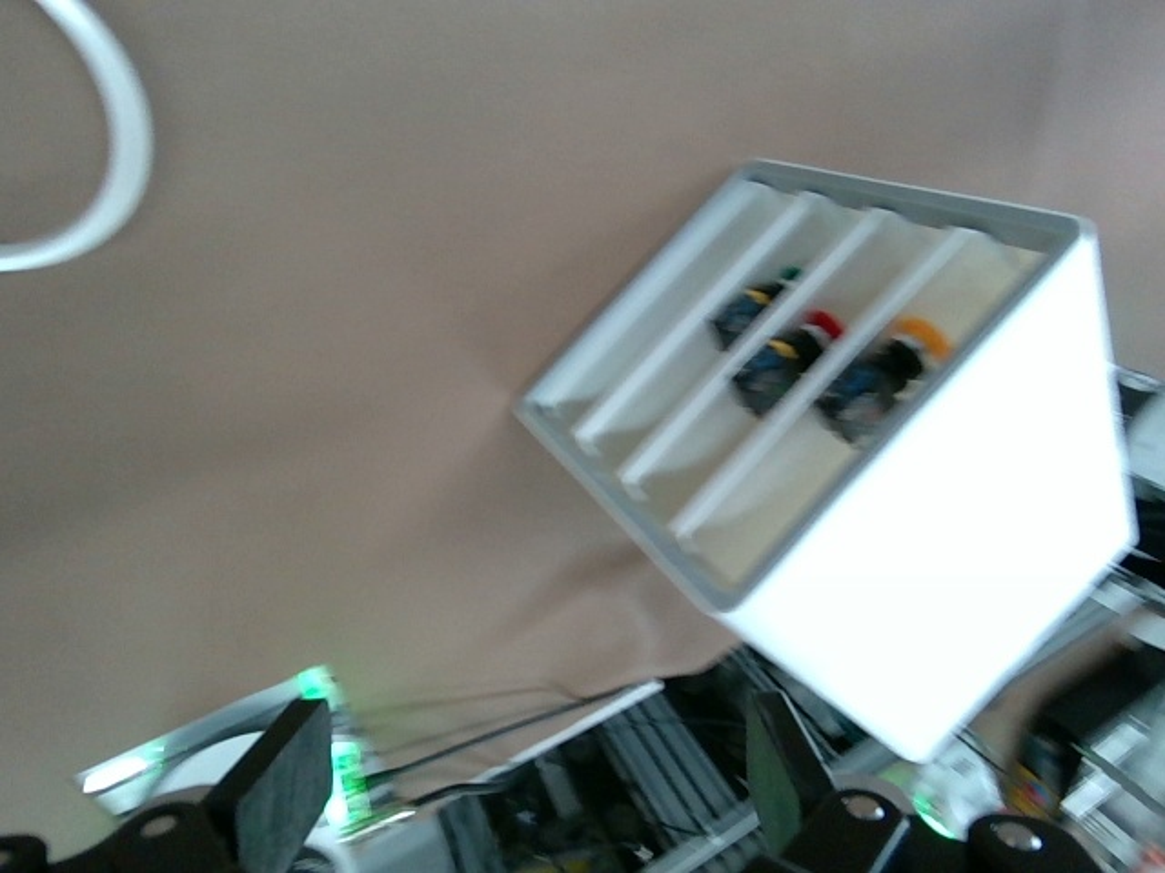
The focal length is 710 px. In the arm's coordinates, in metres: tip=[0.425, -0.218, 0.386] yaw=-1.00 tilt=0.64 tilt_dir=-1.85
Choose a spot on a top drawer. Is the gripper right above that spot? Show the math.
Top drawer: pixel (949, 271)
Going straight down, the gripper lands at: (306, 265)
Offset right in the picture ≈ 0.339 m
Offset up in the picture ≈ 0.002 m
Picture right, in the arm's axes = (cos(yaw), sin(yaw)) = (cos(-1.00), sin(-1.00)) = (0.540, -0.841)
Picture up, in the arm's axes = (-sin(yaw), cos(yaw)) = (0.841, 0.540)
Move = offset right × picture right + offset up × picture up = 0.339 × (0.540, -0.841) + 0.002 × (0.841, 0.540) = (0.185, -0.284) m
New position = tip + move = (0.425, -0.218) + (0.185, -0.284) = (0.610, -0.502) m
Length of the move = √(0.185² + (-0.284)²) = 0.339 m
Lined up (within 0.02 m)? 0.339 ≥ 0.02, so no
